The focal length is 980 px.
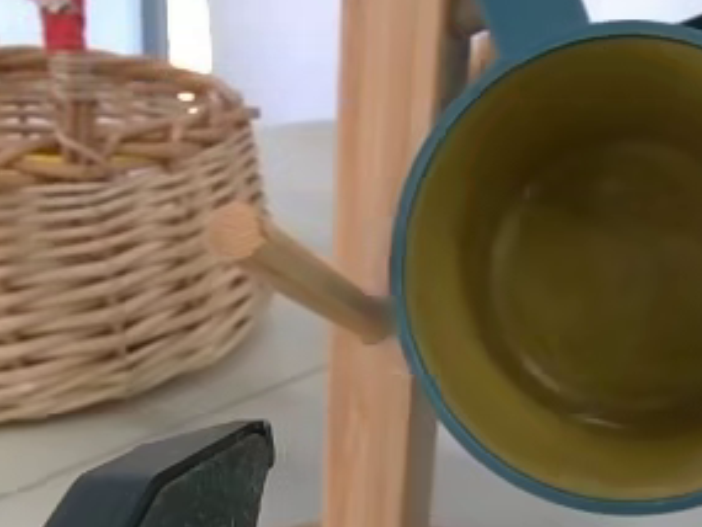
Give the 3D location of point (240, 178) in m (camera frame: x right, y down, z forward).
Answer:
(-0.045, -0.035, 0.429)

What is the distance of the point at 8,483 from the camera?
345 mm

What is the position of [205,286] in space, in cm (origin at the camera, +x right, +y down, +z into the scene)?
(-5.7, 1.0, 40.9)

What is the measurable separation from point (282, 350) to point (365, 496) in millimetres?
237

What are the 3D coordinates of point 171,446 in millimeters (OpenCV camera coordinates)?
(-16, 17, 91)

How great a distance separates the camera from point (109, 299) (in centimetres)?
37.5

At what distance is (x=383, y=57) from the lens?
0.190 meters

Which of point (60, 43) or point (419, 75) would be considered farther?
point (60, 43)

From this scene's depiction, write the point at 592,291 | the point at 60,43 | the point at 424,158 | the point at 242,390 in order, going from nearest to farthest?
the point at 424,158, the point at 592,291, the point at 60,43, the point at 242,390

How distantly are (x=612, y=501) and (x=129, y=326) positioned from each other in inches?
10.50

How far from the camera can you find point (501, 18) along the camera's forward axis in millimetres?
178

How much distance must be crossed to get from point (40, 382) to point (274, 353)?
0.357 ft

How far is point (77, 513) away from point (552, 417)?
12.6 cm

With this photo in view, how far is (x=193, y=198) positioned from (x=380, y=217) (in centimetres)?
20.7

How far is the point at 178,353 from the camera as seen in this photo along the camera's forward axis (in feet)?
1.322

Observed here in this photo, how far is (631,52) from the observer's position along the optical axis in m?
0.160

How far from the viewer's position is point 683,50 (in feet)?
0.507

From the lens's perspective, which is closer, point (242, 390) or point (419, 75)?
point (419, 75)

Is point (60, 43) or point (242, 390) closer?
point (60, 43)

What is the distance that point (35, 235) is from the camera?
1.167 ft

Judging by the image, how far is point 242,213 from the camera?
0.479 feet

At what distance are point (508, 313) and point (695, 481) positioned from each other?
5.9 cm

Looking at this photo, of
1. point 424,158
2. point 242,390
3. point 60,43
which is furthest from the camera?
point 242,390
